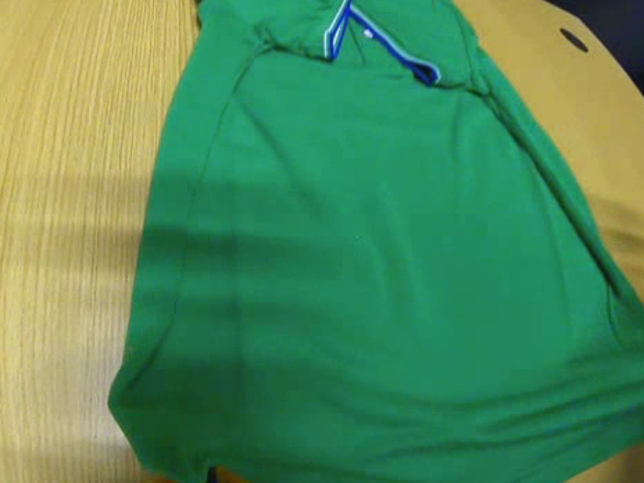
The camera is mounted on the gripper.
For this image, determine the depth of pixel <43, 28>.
23.6 centimetres
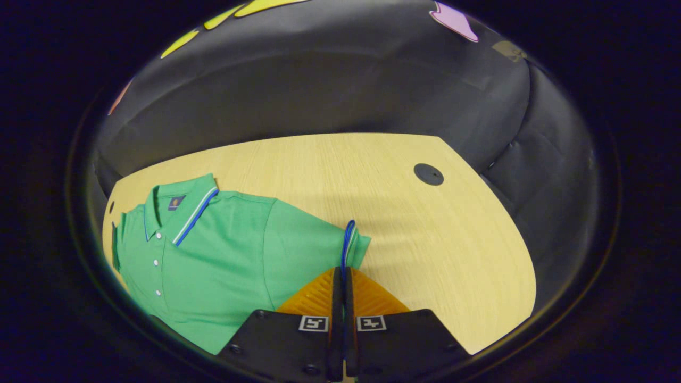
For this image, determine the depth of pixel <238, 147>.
27.5 centimetres
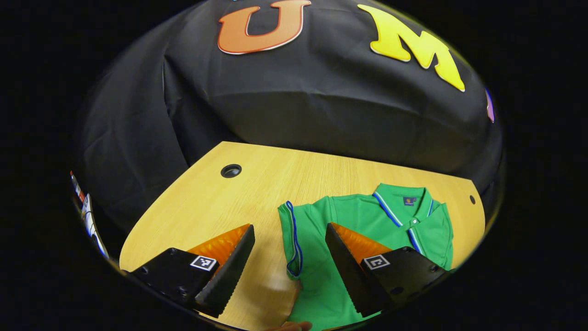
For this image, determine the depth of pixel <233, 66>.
28.5 centimetres
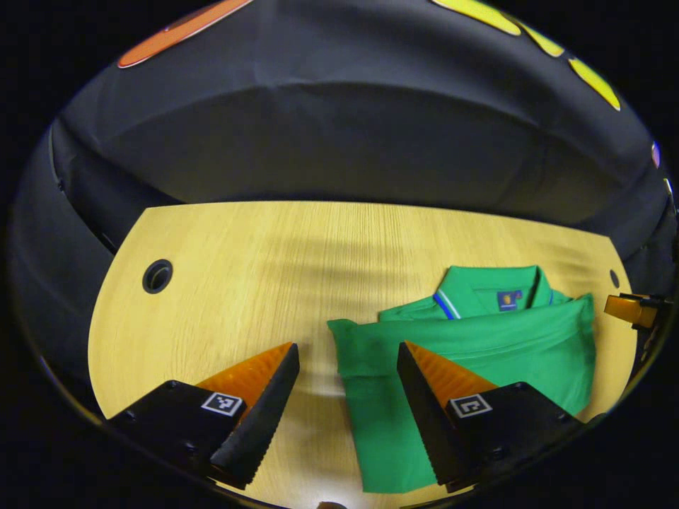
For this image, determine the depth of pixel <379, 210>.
29.0 centimetres
